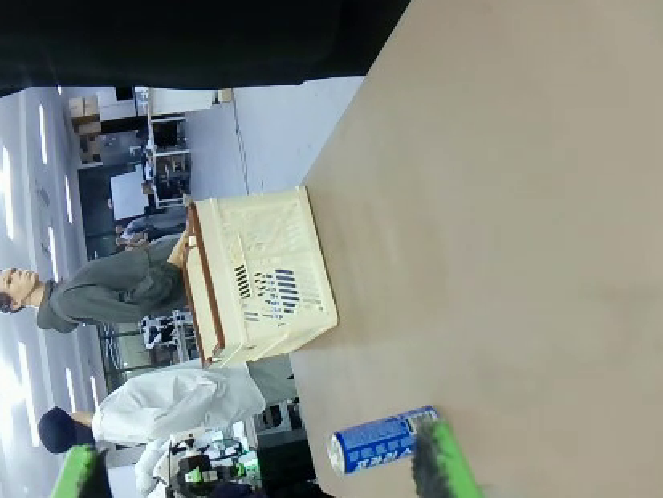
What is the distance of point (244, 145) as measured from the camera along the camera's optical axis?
13.283ft

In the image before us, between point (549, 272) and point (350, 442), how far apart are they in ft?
1.032

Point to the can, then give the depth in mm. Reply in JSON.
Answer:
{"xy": [386, 444], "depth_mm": 625}

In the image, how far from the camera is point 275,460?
2.885 meters

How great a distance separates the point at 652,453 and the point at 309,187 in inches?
29.21

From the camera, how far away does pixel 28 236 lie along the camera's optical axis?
4.512 m

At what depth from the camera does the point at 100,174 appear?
4.821 m

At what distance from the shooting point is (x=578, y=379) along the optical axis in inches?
16.63

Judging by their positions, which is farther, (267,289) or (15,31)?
(267,289)

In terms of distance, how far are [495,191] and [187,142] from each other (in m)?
4.904

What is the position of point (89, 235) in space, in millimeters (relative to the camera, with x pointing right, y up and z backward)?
(-2108, 138, -4721)

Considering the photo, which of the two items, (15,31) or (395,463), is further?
(395,463)

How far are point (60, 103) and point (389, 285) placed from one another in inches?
201.79

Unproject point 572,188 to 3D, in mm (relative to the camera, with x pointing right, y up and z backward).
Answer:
(180, 46, -405)

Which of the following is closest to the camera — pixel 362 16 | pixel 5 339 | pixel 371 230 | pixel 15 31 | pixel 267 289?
pixel 15 31

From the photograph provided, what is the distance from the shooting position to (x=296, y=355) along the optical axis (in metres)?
1.255

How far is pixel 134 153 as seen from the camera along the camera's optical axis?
16.087 ft

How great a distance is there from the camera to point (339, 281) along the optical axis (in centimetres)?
92.5
